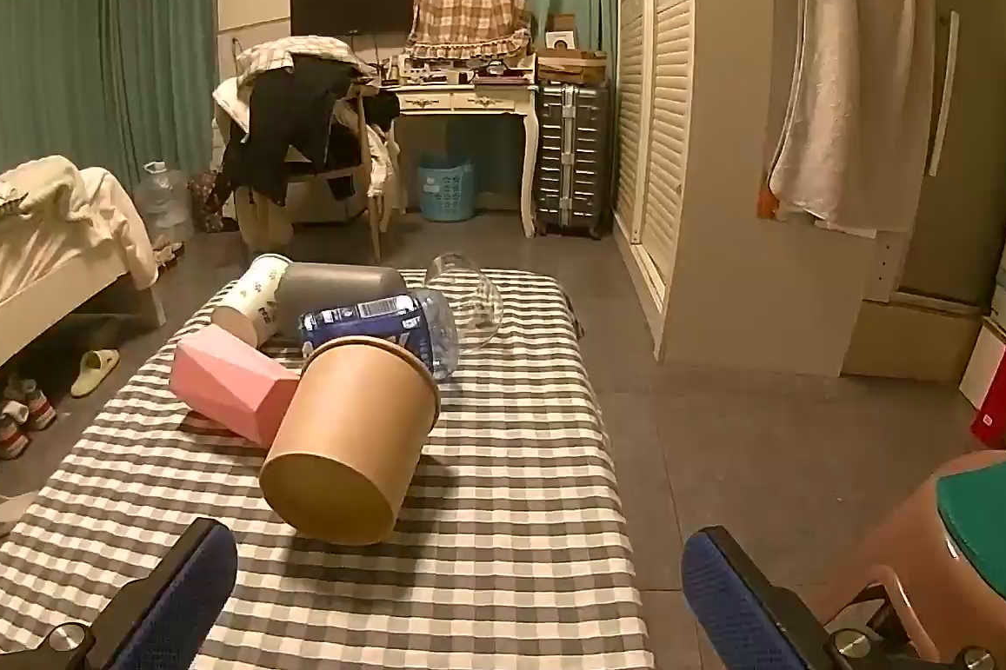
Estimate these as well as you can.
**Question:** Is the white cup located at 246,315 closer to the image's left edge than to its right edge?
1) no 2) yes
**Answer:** 2

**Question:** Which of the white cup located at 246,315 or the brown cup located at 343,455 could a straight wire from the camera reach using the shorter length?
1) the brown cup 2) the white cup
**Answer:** 1

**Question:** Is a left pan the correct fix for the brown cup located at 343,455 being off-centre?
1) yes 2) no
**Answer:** 1

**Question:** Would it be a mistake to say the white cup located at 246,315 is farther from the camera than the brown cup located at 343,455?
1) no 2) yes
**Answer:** 1

